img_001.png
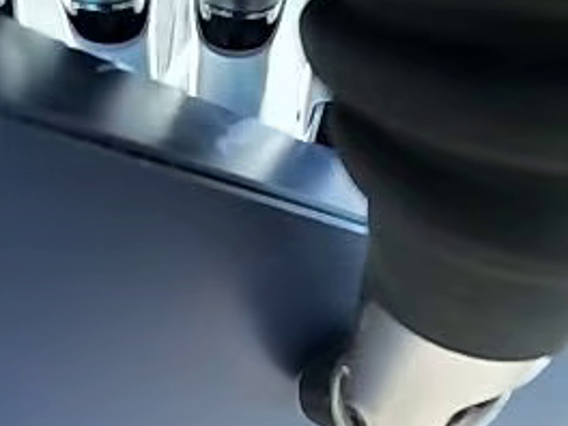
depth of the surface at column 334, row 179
10.4 cm
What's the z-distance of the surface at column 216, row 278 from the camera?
8.9 cm
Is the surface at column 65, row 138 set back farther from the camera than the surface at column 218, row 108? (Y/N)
N
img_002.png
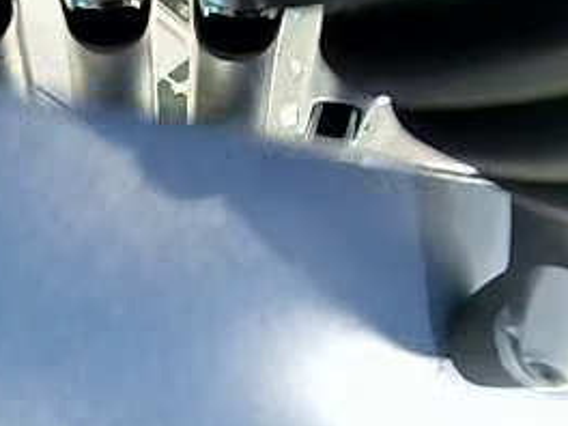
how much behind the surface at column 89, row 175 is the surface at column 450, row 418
7.3 cm
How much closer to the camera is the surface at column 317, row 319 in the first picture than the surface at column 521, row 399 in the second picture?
6.1 cm
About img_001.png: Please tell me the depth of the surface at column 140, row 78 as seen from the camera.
9.8 cm
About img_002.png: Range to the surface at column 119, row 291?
7.5 cm
